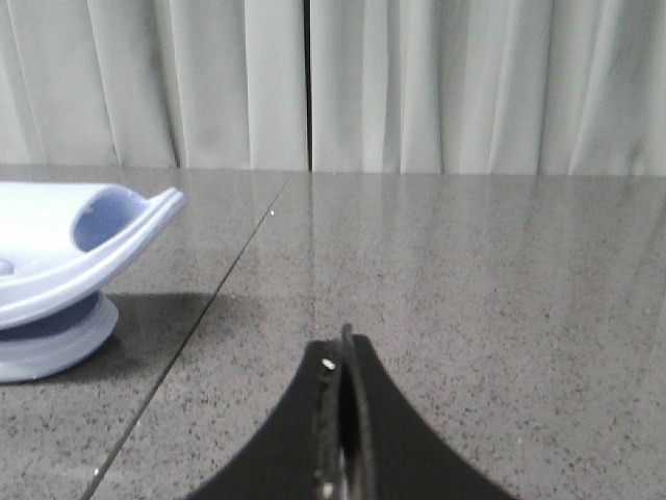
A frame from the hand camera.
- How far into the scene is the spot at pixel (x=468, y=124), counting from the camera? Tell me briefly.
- I'd estimate 27.8 inches.
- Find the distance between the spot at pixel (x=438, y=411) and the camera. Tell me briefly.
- Somewhere near 10.3 inches.
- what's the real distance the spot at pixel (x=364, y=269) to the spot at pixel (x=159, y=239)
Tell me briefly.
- About 7.9 inches, straight-line.
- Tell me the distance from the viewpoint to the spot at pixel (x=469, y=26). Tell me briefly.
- It's roughly 26.3 inches from the lens.
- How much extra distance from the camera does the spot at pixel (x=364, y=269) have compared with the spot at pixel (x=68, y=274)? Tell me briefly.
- 6.2 inches, approximately.
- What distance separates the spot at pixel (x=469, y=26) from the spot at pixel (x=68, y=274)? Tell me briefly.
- Somewhere around 23.2 inches.
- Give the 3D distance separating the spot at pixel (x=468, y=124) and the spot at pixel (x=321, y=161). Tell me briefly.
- I get 8.4 inches.
